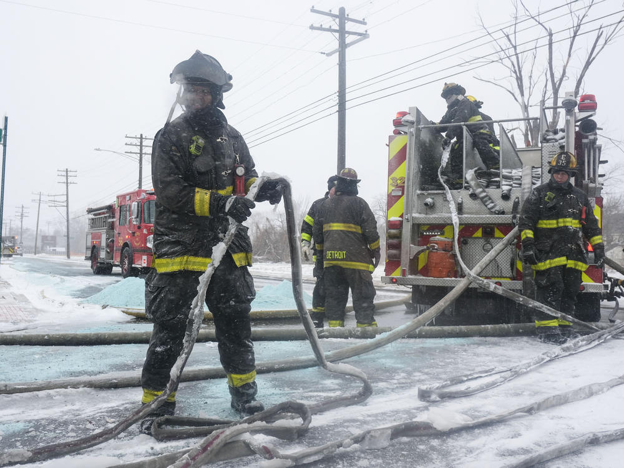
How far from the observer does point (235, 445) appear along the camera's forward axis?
1996 millimetres

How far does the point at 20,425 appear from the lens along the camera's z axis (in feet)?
7.85

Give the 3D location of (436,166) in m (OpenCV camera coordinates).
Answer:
(1.45, -0.79, 6.04)

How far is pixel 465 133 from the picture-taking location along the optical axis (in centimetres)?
546

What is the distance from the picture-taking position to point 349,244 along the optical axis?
201 inches

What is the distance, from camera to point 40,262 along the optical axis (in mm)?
30031

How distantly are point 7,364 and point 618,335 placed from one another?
17.0 feet

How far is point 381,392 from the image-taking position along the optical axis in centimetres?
300

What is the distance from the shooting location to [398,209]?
5570 millimetres

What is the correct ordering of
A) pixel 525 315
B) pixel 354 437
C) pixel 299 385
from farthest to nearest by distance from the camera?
pixel 525 315 > pixel 299 385 > pixel 354 437

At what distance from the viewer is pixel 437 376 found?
339 centimetres

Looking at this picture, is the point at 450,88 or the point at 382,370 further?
the point at 450,88

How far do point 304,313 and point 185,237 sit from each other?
692mm

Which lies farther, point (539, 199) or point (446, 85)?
point (446, 85)

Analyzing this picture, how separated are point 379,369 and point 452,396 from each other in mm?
809

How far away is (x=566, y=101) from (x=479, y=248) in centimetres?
162

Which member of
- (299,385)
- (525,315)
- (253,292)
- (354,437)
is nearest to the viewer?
(354,437)

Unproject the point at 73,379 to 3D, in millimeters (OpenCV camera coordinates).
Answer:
(-1349, 823, 2928)

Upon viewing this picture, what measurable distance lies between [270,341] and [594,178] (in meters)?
3.82

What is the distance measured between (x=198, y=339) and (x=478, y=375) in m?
2.01

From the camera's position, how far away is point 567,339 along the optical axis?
15.1 ft

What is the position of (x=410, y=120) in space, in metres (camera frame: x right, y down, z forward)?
(1.04, -1.21, 5.48)
